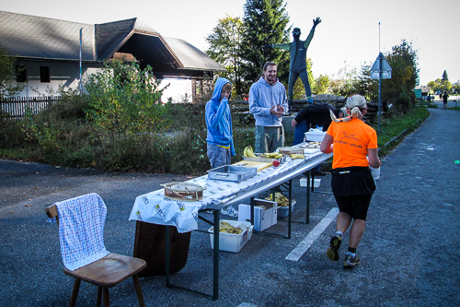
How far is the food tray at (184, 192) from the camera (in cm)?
337.9
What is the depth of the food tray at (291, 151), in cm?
576.4
